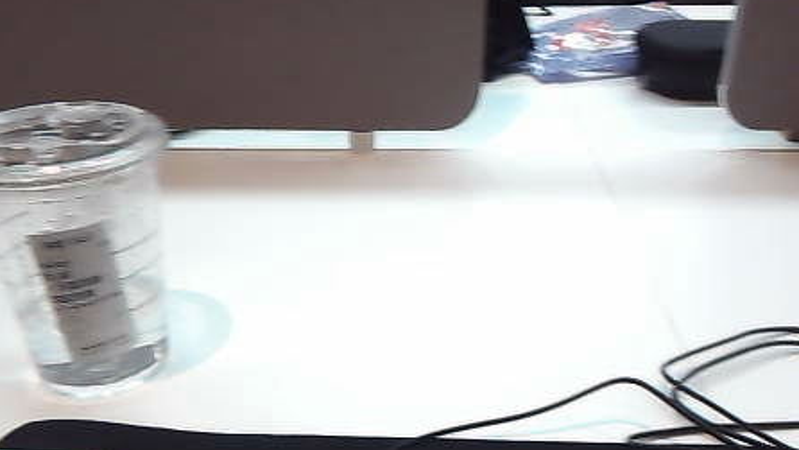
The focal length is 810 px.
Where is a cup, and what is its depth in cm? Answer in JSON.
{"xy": [58, 176], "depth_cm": 33.9}
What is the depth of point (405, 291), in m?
0.495
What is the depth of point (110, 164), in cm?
34.8
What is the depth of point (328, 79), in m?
0.690
